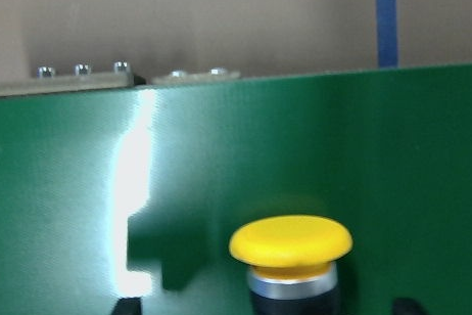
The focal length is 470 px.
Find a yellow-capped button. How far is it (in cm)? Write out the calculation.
Pixel: (295, 240)
Edge pixels: (230, 242), (352, 244)
Apparent size = √((352 − 230)² + (244 − 242)²) = 122 px
Real size ≈ 4.2 cm
Depth = focal length × real size / apparent size = 470 × 4.2 / 122 = 16.2 cm
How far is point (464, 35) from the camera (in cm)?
23.7
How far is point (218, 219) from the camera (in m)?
0.175
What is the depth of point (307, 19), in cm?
23.8
